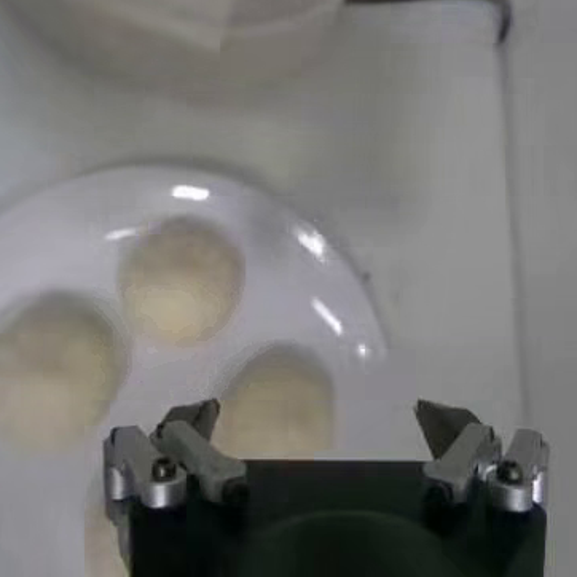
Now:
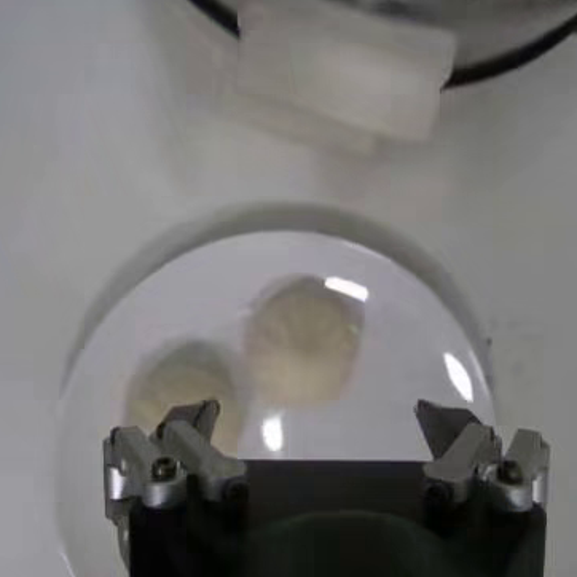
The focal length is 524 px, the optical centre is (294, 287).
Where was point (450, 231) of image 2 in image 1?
[322, 177]
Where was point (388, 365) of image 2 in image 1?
[273, 305]
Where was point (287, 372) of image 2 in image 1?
[167, 318]
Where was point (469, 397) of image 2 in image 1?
[357, 329]
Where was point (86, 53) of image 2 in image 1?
out of view
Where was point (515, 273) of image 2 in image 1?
[389, 214]
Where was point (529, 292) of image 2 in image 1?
[404, 231]
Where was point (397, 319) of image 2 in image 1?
[277, 255]
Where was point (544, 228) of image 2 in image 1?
[410, 172]
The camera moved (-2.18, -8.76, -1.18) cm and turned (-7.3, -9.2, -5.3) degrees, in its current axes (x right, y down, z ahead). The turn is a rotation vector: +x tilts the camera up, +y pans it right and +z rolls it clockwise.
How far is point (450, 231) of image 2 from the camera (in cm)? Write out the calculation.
In image 1: (322, 177)
Lens distortion: small
Without the rotation = (322, 177) rotated by (7.3, 9.2, 5.3) degrees = (424, 109)
Disparity in y = 109 - 231 = -122 px
Pixels from centre = 109 - 287 = -178 px
Depth = (focal length * move down - pixels from centre * move ahead) / disparity = (524 * (-8.76) - (-178) * (-1.18)) / (-122) = (-4590.24 - 210.04) / (-122) = -4800.28 / (-122) = 39.3 cm
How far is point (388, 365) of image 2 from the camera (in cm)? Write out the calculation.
In image 1: (273, 305)
Lens distortion: small
Without the rotation = (273, 305) rotated by (7.3, 9.2, 5.3) degrees = (359, 240)
Disparity in y = 240 - 365 = -125 px
Pixels from centre = 240 - 287 = -47 px
Depth = (focal length * move down - pixels from centre * move ahead) / disparity = (524 * (-8.76) - (-47) * (-1.18)) / (-125) = (-4590.24 - 55.46) / (-125) = -4645.7 / (-125) = 37.2 cm
